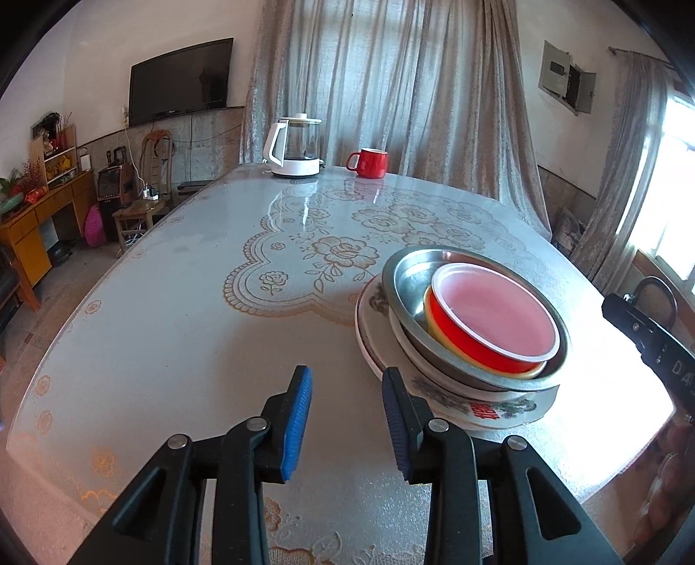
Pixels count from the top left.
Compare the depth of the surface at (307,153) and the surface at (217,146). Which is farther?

the surface at (217,146)

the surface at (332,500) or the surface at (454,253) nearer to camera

the surface at (332,500)

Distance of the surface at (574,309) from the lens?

around 0.349 meters

